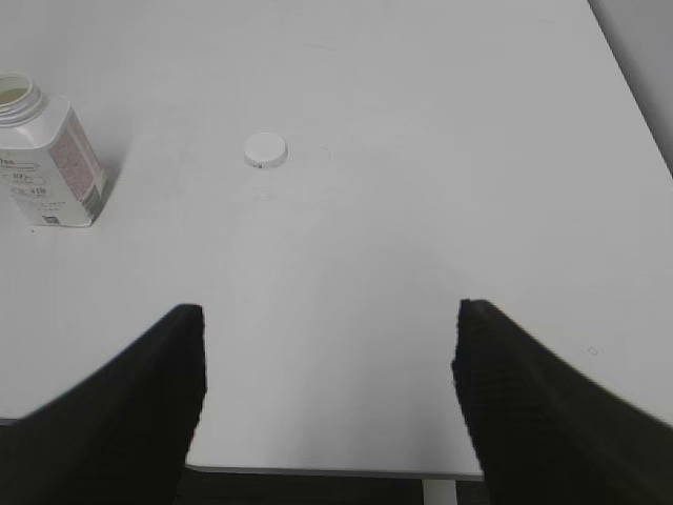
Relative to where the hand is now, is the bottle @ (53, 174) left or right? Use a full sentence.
In the photo, the bottle @ (53, 174) is found to the left of the gripper.
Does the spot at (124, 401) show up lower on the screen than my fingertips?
Yes.
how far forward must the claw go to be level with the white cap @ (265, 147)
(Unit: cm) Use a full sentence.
Ignoring sideways offset, the white cap @ (265, 147) is ahead of the fingertips along the approach axis by 36.6 cm.
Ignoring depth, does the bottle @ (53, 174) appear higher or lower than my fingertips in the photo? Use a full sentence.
In the photo, the bottle @ (53, 174) appears higher than the fingertips.
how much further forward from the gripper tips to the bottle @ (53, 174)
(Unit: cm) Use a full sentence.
Projected onto the approach axis, the distance from the fingertips to the bottle @ (53, 174) comes to 26.1 cm.
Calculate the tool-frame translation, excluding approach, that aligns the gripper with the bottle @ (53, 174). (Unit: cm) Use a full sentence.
To center the bottle @ (53, 174) on the tool axis, the gripper moves 19.5 cm left and 4.2 cm down.
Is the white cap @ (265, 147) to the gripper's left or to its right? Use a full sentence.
From the hand's current position, the white cap @ (265, 147) is to the left.
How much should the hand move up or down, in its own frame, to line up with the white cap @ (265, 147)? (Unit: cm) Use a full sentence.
The up/down offset of the white cap @ (265, 147) from the tool axis, in the tool frame, is 5.1 cm down.
